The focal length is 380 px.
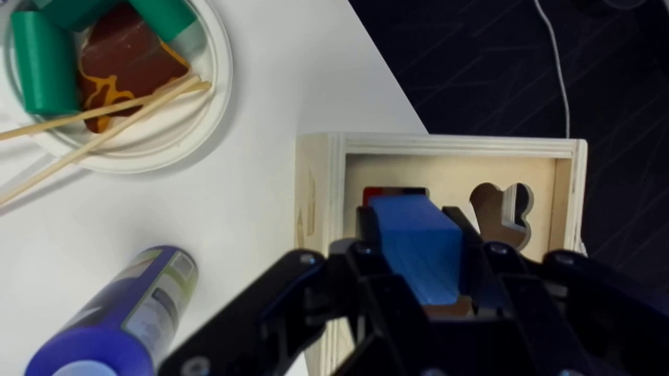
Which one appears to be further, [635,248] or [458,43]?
[635,248]

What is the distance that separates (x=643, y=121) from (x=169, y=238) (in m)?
1.57

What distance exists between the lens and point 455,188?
0.20 meters

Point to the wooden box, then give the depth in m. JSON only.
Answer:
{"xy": [460, 145], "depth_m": 0.182}

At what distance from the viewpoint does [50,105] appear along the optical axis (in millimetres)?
241

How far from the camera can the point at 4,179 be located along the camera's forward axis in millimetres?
265

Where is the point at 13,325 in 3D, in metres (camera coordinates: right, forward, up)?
(-0.234, 0.277, -0.098)

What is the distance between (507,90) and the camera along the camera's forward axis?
3.881 ft

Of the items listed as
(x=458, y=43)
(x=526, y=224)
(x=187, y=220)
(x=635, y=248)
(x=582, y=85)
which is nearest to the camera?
(x=526, y=224)

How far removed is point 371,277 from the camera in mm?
103

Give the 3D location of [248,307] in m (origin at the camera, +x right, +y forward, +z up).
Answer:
(-0.023, 0.097, -0.030)

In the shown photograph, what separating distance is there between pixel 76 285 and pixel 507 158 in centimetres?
30.5

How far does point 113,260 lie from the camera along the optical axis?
285 millimetres

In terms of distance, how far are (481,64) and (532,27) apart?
0.21 metres

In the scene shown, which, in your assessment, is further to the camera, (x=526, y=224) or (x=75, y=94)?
(x=75, y=94)

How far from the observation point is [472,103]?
1.16m

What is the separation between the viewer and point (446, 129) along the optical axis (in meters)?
1.15

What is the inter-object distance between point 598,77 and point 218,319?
1502 millimetres
